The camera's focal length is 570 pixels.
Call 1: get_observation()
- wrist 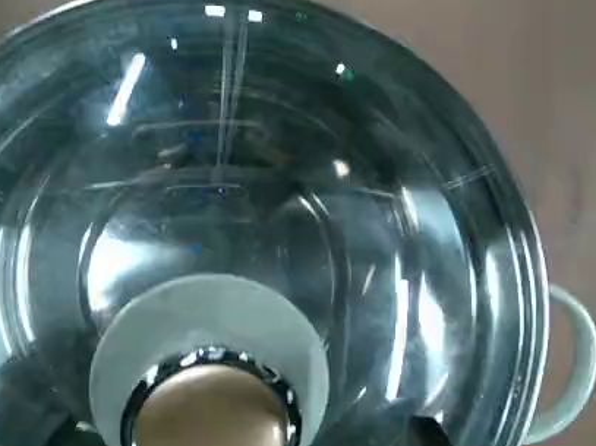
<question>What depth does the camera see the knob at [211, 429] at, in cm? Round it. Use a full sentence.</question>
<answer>The knob at [211, 429] is at a depth of 13 centimeters.</answer>
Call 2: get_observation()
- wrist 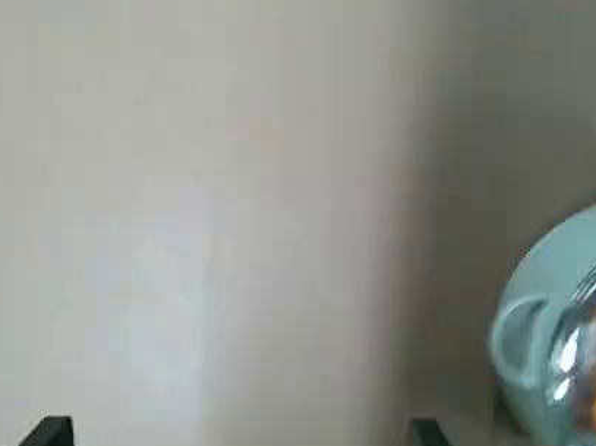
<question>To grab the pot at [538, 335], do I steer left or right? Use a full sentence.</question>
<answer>Compared with the jaws, the pot at [538, 335] is off to the right.</answer>
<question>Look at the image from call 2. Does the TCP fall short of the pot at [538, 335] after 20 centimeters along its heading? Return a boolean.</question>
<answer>true</answer>
